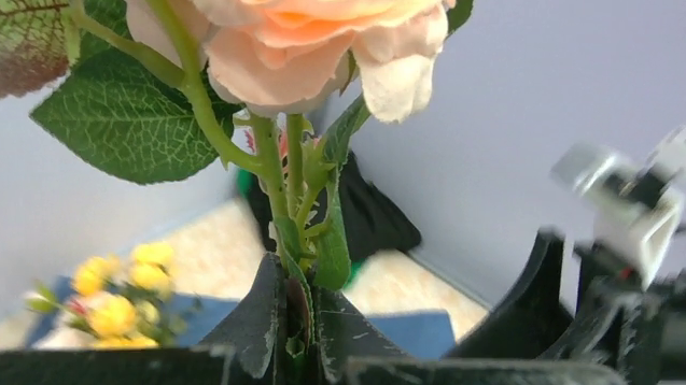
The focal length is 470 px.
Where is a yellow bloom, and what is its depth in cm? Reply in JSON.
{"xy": [112, 318], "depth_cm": 50.3}
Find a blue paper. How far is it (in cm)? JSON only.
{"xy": [420, 332], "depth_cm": 67.7}
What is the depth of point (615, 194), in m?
0.24
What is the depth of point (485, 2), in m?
0.64
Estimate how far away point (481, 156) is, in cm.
72.1
